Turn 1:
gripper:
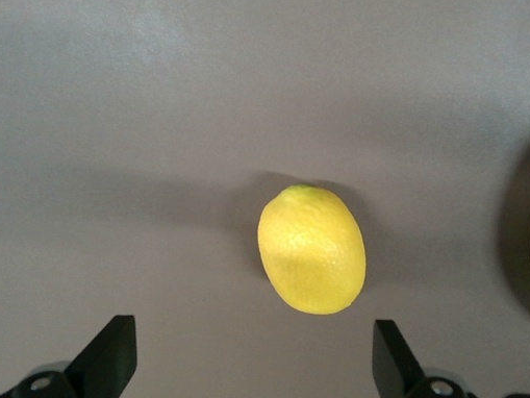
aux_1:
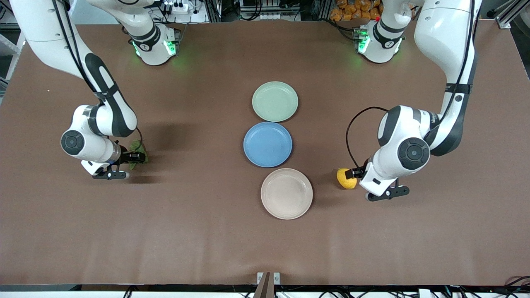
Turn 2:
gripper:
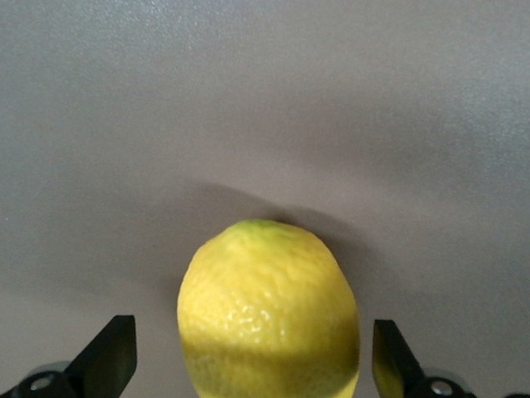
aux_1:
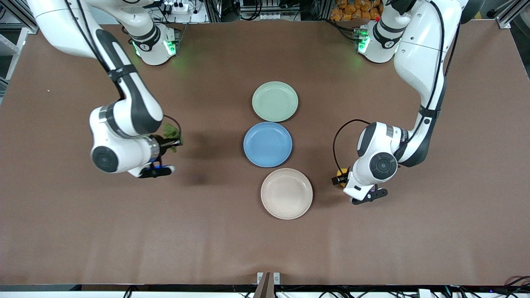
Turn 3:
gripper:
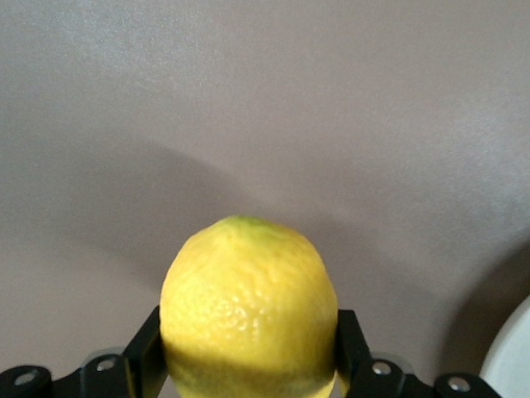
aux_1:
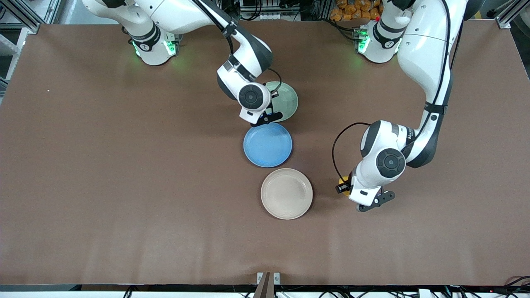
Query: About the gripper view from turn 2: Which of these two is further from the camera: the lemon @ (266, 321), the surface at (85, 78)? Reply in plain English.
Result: That's the surface at (85, 78).
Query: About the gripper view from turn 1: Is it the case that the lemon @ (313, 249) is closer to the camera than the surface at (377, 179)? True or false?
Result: True
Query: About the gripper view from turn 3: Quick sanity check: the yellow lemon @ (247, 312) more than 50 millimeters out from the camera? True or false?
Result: True
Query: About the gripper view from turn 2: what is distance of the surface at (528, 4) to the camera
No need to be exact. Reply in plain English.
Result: Roughly 135 millimeters from the viewpoint.
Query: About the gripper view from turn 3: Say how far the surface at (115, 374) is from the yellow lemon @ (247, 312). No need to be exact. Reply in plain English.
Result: Roughly 39 millimeters.
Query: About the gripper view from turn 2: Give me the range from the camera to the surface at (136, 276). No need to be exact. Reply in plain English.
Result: About 186 millimeters from the camera.
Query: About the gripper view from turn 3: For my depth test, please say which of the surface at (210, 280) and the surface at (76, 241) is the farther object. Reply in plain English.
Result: That's the surface at (76, 241).
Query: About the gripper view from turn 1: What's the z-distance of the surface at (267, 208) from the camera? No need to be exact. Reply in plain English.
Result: About 244 millimeters.
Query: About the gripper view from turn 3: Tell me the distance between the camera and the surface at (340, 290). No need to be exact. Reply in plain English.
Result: I'd estimate 230 millimeters.
